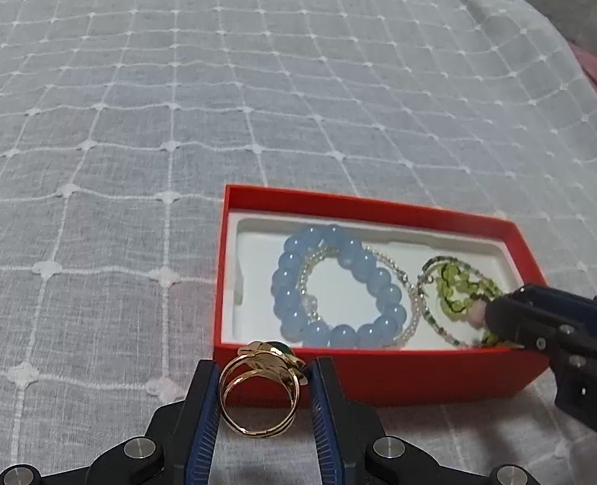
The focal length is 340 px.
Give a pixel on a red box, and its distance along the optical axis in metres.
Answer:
(379, 377), 0.159 metres

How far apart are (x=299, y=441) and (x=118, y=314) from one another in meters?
0.110

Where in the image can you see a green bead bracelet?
(461, 289)

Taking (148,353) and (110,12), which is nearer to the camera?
(148,353)

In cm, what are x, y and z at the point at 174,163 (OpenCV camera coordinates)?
(-9.3, -6.1, 28.9)

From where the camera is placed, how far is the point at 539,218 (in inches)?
13.78

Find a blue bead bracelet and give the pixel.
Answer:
(338,289)

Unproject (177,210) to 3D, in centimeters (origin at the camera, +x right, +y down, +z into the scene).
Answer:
(-7.9, -2.2, 25.2)

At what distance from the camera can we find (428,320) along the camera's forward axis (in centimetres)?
18.4

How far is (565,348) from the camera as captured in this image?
0.133 m

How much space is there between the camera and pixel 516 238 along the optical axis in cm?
21.7

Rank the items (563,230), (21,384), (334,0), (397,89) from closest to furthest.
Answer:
(21,384), (563,230), (397,89), (334,0)

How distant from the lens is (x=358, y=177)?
12.79 inches

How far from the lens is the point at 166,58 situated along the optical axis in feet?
1.469

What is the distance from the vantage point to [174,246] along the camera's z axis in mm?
231

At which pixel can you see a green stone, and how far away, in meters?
[261,396], 0.165 meters

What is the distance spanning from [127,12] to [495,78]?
62.7 centimetres

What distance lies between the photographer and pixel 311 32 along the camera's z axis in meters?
0.588

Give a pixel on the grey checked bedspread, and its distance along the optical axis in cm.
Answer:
(105,166), 27.1 cm

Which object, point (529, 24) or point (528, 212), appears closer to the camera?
point (528, 212)

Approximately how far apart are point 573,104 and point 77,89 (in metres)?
0.686

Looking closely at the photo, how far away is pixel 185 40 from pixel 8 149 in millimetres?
336
